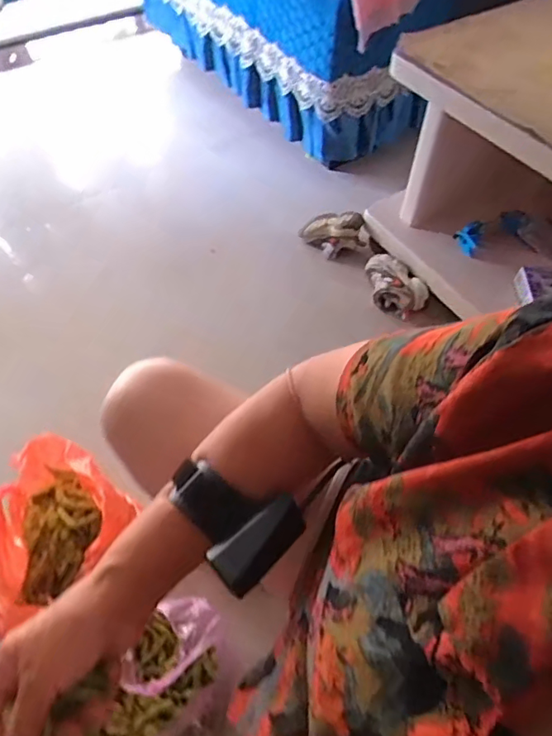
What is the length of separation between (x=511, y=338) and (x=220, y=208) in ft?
4.690

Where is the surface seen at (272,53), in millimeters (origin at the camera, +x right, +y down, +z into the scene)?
(-9, -748, 1245)

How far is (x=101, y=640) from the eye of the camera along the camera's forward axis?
1.122ft

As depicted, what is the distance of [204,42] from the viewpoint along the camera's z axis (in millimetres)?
1459

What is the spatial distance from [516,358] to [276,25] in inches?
49.79

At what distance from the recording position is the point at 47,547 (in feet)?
2.443

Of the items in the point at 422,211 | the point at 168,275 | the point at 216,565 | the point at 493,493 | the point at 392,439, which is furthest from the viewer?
the point at 168,275

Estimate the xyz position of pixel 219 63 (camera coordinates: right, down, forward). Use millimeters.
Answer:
(-159, -856, 1470)

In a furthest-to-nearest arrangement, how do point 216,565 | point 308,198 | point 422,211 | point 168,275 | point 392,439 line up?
point 308,198 > point 168,275 > point 422,211 > point 216,565 > point 392,439

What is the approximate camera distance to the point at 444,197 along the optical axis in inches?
41.31

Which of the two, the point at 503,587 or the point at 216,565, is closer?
the point at 503,587

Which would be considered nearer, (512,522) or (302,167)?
(512,522)

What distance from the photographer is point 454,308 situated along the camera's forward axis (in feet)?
3.398

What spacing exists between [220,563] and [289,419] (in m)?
0.108

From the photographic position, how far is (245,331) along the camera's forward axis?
1.261 m

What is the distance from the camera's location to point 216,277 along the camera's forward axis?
4.070ft

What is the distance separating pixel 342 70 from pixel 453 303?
584mm

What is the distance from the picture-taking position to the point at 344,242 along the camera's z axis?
115.9cm

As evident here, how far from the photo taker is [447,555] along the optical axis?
22.9 cm

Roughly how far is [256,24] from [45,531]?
1200 mm

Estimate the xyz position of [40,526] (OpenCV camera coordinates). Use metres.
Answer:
(-0.347, 0.234, 0.773)

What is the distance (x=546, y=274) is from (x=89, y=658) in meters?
0.926

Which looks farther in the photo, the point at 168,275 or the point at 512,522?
the point at 168,275
